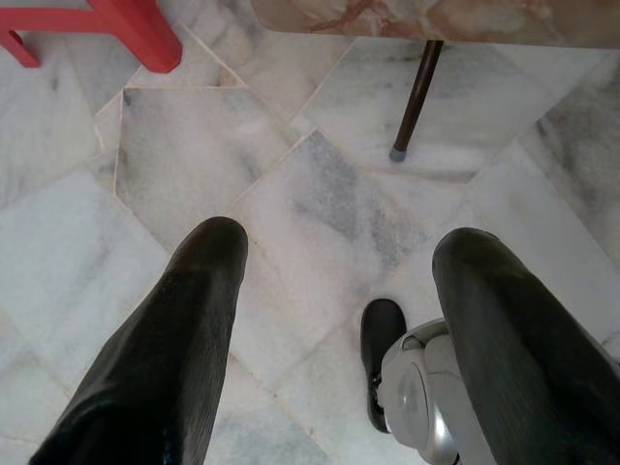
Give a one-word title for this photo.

Floor

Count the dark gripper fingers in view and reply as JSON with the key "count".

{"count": 2}

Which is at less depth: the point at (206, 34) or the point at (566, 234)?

the point at (566, 234)

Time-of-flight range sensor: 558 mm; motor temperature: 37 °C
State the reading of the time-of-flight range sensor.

The time-of-flight range sensor reads 558 mm.

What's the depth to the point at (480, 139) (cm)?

65.3 cm

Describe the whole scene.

The camera looks down at a pale marble floor with grey veining, with two dark gripper fingers reaching in from the bottom corners. Part of a red plastic object is at the top left, and the edge of a brown and cream marbled surface is at the top with a thin dark leg near it. A silver-grey and black device is partly visible at the lower right, next to one of the fingers.

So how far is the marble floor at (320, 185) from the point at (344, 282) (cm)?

16.8 cm

